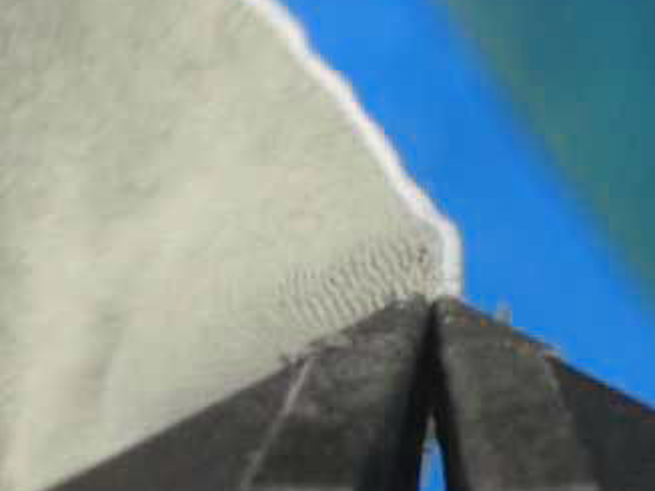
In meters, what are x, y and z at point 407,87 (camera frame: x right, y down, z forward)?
(0.039, -0.076, 0.628)

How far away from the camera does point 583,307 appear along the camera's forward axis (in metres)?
0.540

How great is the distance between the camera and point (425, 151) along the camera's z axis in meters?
0.602

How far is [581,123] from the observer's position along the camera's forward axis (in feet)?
1.842

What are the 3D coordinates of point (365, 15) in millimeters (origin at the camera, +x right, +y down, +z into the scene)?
(19, -116, 662)

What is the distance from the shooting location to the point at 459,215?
576 mm

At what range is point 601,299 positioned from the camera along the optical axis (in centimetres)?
54.4

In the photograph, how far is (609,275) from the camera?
1.812ft

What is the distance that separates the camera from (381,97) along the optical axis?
62.5 cm

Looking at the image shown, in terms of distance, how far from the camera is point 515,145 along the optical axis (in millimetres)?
602

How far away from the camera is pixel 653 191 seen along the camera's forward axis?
52.3 centimetres

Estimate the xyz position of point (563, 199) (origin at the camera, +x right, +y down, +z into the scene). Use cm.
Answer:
(10.6, -2.1, 58.1)
